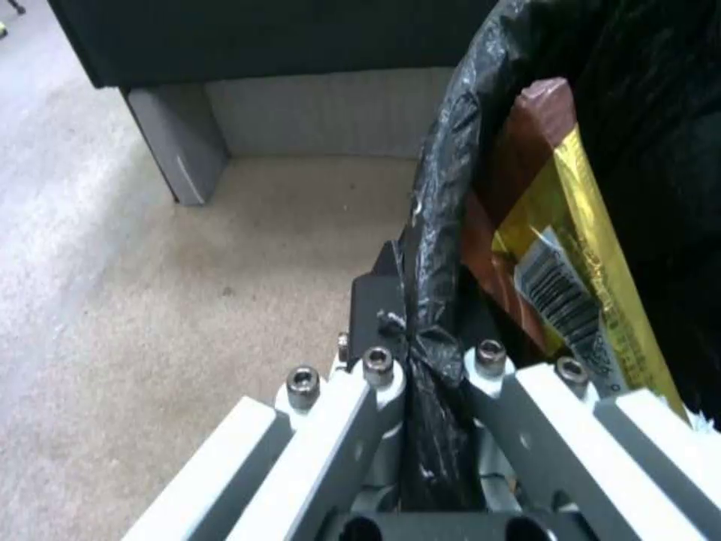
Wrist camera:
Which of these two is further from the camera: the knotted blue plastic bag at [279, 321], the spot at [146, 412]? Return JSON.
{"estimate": null}

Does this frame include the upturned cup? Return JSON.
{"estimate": false}

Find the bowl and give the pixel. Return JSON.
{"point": null}

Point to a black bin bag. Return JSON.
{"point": [439, 249]}

